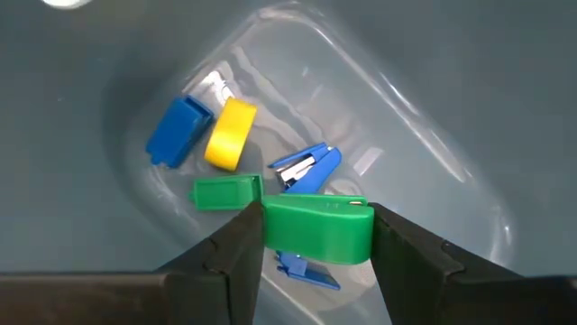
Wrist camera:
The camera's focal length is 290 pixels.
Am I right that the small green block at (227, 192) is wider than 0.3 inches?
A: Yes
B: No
A
